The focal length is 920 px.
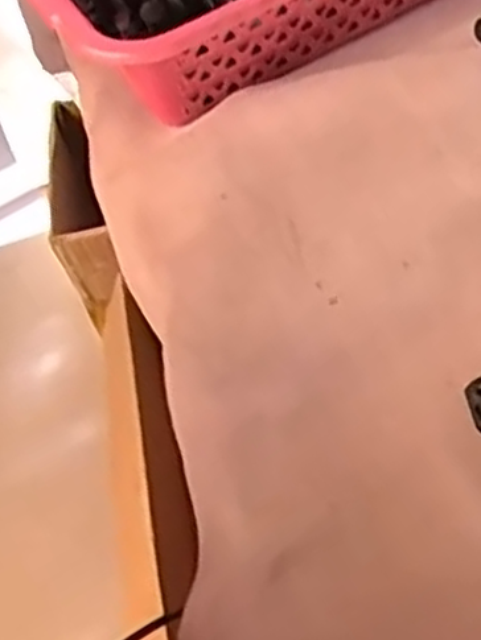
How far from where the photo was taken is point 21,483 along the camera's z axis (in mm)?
1010

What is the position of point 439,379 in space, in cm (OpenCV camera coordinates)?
(7.7, 2.3, 35.9)

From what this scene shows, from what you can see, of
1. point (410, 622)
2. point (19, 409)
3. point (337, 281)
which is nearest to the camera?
point (410, 622)

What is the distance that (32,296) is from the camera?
1.10m

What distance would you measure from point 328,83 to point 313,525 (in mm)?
213

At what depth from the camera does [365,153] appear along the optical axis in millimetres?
411

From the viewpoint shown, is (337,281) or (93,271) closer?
(337,281)

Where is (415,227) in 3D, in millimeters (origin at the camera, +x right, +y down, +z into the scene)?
(76, -40, 392)

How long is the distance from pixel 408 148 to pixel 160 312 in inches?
5.30

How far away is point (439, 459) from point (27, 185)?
878mm

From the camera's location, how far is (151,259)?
1.358 ft

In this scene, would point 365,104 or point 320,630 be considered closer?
point 320,630

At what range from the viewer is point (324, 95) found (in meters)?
0.43

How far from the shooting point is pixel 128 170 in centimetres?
44.3

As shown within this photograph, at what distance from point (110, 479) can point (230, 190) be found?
0.55m

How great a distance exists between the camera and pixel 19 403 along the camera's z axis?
105.0 cm

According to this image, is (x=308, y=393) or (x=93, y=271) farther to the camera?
(x=93, y=271)

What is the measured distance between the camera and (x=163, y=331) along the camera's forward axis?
15.53 inches

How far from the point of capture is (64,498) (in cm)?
96.1

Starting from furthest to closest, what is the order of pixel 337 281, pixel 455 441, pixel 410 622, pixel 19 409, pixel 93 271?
pixel 19 409 > pixel 93 271 > pixel 337 281 > pixel 455 441 > pixel 410 622

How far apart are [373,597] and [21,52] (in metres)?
0.80

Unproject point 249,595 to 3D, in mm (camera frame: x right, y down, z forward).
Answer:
(3, 95, 335)

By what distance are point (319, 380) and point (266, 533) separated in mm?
64
